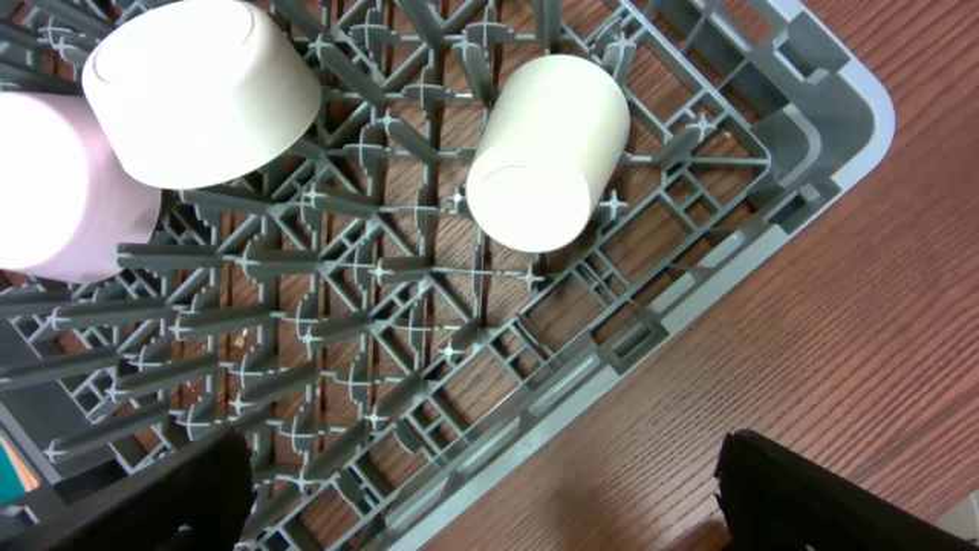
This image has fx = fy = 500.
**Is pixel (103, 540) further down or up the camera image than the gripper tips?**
down

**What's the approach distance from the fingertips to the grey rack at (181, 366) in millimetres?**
189

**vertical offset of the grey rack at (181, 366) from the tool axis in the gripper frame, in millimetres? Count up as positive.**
-114

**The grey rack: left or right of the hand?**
left

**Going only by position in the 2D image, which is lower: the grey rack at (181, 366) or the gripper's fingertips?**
the gripper's fingertips

